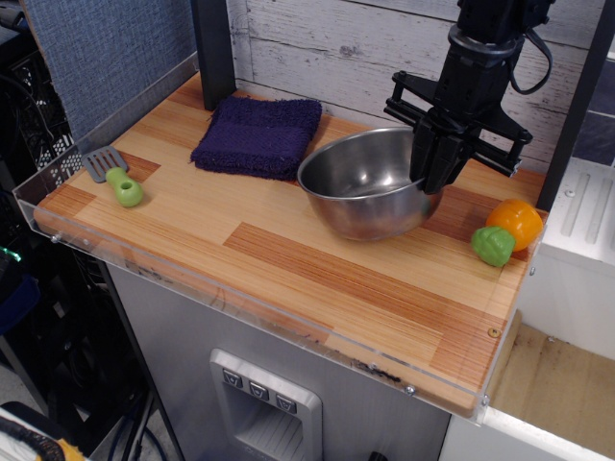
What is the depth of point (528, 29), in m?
0.337
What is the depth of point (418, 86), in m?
0.389
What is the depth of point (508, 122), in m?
0.368
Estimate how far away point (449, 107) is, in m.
0.372
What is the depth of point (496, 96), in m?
0.381
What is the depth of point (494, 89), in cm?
37.1
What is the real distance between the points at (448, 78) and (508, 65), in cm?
4.0
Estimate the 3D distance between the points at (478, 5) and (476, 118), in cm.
6.8
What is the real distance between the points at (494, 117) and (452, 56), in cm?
4.8
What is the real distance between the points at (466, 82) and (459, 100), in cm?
1.3
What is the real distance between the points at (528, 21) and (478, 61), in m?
0.034
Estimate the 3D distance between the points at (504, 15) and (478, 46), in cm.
2.1
